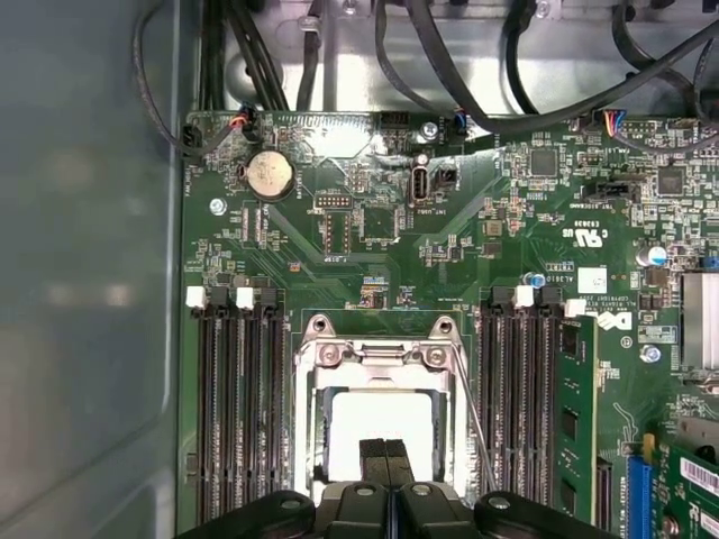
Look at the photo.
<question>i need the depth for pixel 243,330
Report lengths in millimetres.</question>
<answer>194</answer>
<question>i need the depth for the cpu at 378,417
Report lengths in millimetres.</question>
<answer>190</answer>
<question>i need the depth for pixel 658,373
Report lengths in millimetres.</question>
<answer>198</answer>
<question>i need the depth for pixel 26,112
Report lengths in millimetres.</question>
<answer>110</answer>
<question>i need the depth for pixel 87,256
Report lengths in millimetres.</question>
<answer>136</answer>
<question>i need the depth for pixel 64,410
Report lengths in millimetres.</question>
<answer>126</answer>
